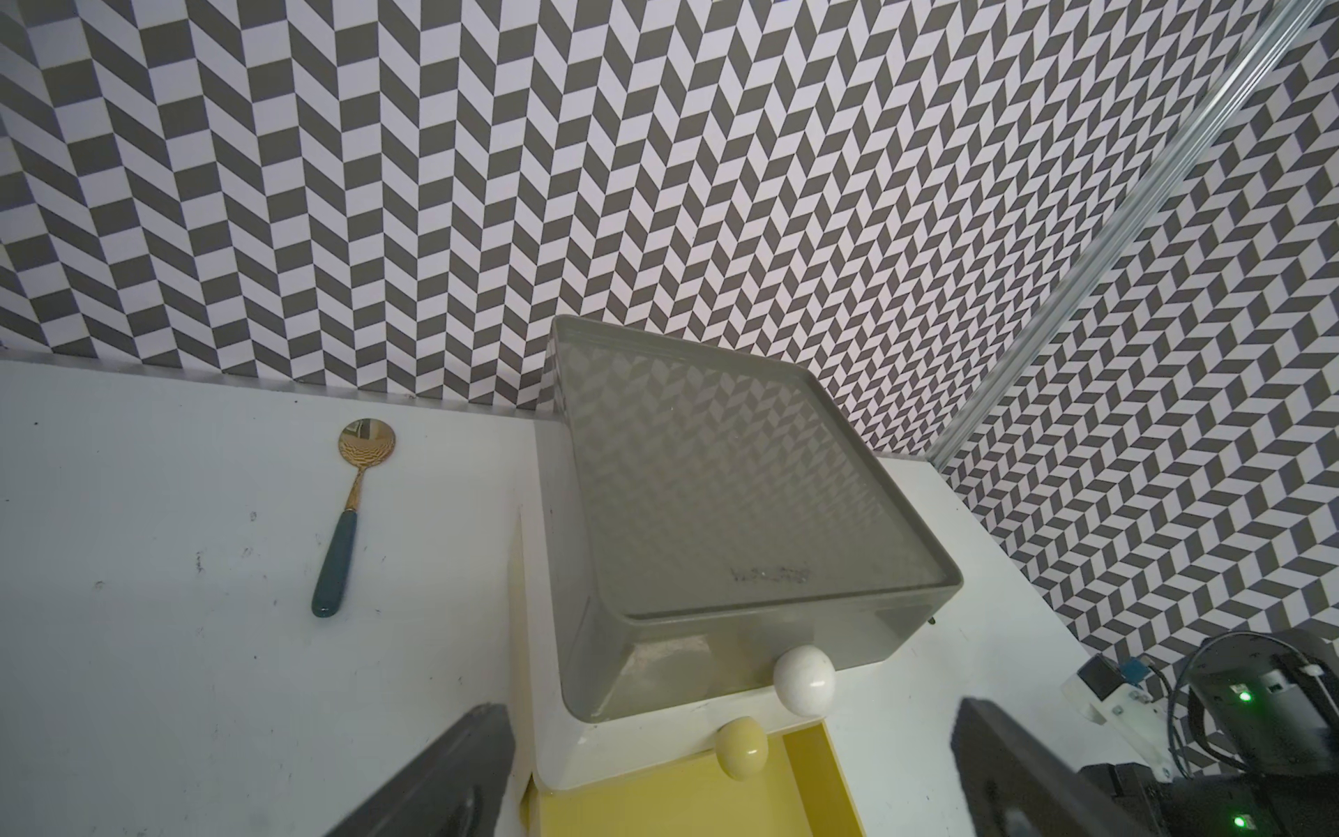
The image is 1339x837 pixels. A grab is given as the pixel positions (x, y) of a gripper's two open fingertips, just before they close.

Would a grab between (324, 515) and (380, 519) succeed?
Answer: Yes

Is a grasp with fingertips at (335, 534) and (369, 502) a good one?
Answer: No

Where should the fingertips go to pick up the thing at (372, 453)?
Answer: [[329, 510], [375, 513]]

